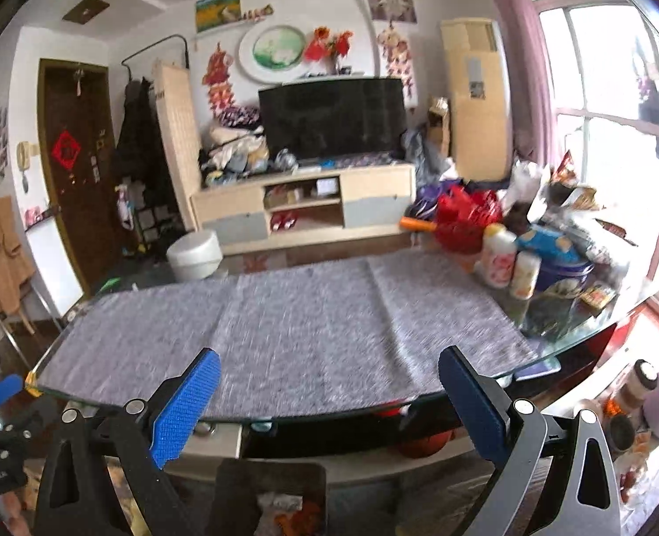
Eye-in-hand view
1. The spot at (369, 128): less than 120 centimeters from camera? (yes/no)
No
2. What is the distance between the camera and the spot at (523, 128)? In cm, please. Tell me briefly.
The range from the camera to the spot at (523, 128) is 141.9 centimeters.
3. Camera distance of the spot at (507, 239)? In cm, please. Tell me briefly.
The spot at (507, 239) has a depth from the camera of 44.1 centimeters.
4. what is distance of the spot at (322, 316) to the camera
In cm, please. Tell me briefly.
The spot at (322, 316) lies at roughly 47.1 centimeters from the camera.
